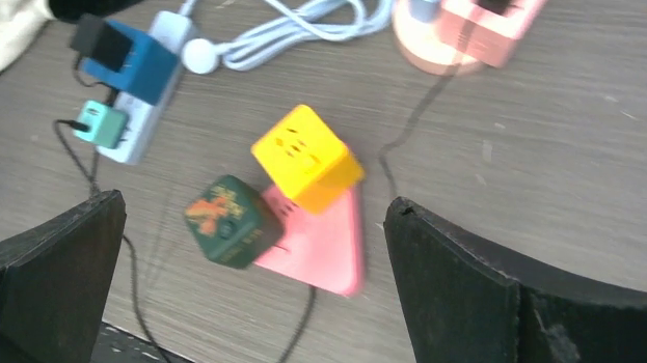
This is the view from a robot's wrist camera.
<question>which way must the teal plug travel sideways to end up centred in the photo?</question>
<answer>right</answer>
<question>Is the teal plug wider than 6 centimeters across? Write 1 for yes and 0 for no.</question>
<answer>0</answer>
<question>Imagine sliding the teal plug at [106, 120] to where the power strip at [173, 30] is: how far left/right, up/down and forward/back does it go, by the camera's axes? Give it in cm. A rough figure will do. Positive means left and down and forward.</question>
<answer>[-6, -10, 4]</answer>
